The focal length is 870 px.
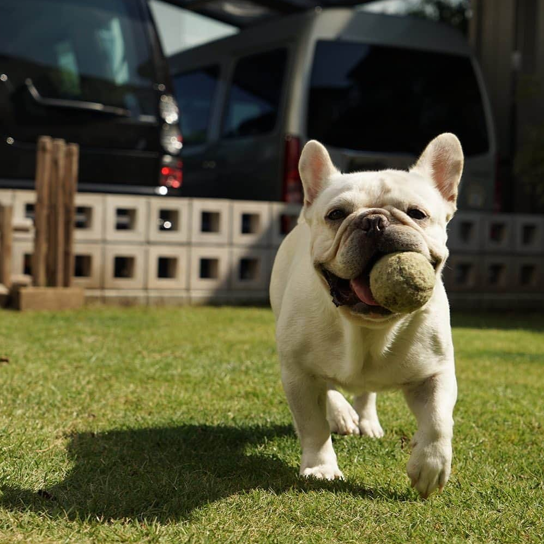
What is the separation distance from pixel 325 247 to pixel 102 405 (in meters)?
1.59

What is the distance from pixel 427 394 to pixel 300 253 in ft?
2.64

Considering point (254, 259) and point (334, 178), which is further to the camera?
point (254, 259)

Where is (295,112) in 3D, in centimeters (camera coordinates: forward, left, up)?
(865, -24, 159)

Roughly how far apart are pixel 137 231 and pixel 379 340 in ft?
17.8

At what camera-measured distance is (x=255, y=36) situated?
386 inches

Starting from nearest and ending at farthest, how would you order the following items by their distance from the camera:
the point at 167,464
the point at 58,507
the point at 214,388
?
the point at 58,507 < the point at 167,464 < the point at 214,388

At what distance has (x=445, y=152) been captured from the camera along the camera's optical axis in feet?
10.5

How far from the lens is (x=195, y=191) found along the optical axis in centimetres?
1032

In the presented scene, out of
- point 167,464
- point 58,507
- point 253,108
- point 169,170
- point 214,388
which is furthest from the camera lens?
point 253,108

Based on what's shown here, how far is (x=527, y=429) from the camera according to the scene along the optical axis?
3.84 meters

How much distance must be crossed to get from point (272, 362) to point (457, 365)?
1.22 m

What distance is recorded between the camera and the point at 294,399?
3.16 meters

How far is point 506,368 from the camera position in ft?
18.0

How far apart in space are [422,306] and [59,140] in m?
5.15

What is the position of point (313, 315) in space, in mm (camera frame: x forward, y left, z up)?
(3122, -148, -156)

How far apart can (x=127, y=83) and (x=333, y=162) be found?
2.11 meters

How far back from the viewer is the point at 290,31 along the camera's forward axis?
9.08 m

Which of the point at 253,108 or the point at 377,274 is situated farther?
the point at 253,108

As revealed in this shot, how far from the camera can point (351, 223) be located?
2.81m

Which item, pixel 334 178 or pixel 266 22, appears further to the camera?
pixel 266 22

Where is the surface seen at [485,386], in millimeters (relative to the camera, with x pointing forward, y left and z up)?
(4850, -1192, -639)

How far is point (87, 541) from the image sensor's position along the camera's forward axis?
2.34m
